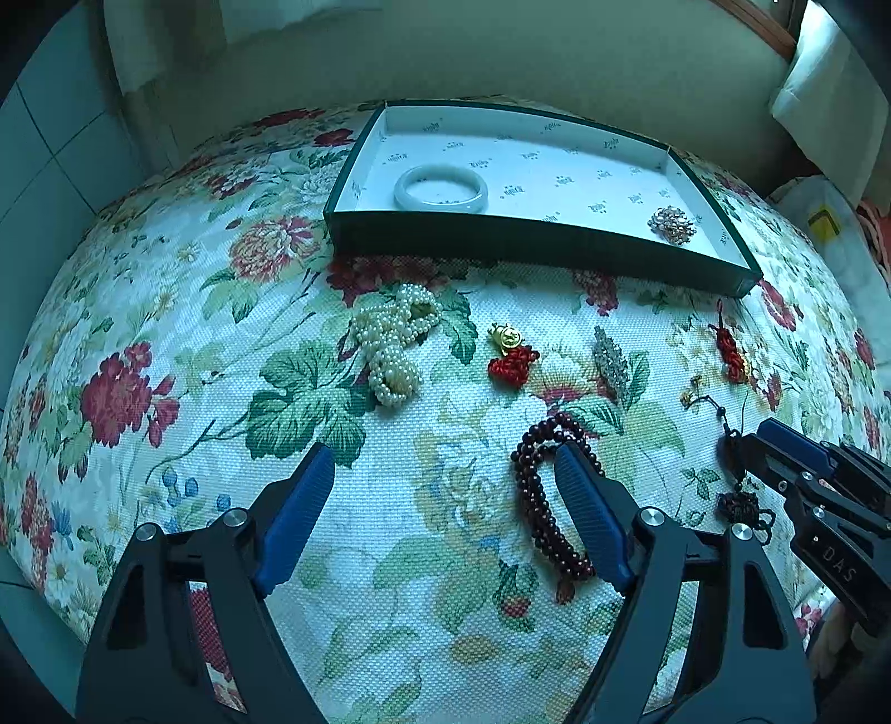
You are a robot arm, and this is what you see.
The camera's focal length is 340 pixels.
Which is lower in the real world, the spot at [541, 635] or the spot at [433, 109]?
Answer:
It's the spot at [541, 635].
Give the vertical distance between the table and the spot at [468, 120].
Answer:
It's 0.6 inches up.
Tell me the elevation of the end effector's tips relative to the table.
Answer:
The drop is 0.7 inches.
